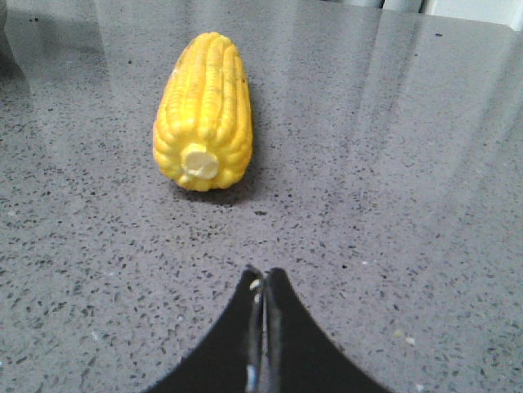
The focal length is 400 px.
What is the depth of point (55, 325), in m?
0.146
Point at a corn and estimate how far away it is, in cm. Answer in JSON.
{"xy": [202, 151], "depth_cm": 18.4}
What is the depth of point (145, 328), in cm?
14.8
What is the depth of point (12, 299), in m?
0.153
